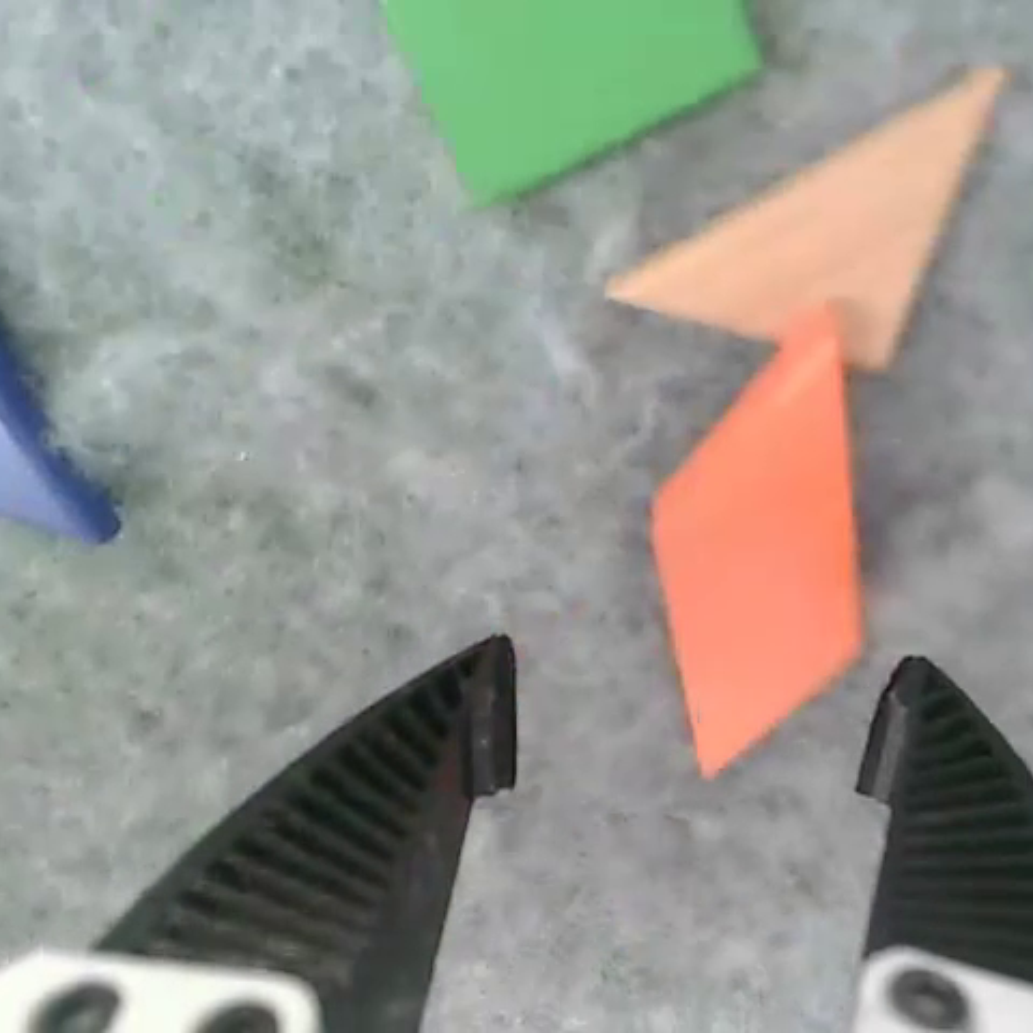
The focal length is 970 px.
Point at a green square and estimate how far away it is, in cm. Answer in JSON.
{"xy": [571, 65], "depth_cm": 11.3}
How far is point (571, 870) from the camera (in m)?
0.178
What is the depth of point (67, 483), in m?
0.142
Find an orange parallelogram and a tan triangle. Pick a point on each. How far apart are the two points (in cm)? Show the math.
Orange parallelogram: pixel (765, 549), depth ≈ 13.8 cm
Tan triangle: pixel (829, 227), depth ≈ 12.4 cm
Difference in the image plane ≈ 4.2 cm
Depth difference = 13.8 - 12.4 = 1.4 cm
Distance = √(difference in the image plane² + depth difference²) = √(4.2² + 1.4²) = 4.4 cm
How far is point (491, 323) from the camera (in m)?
0.135
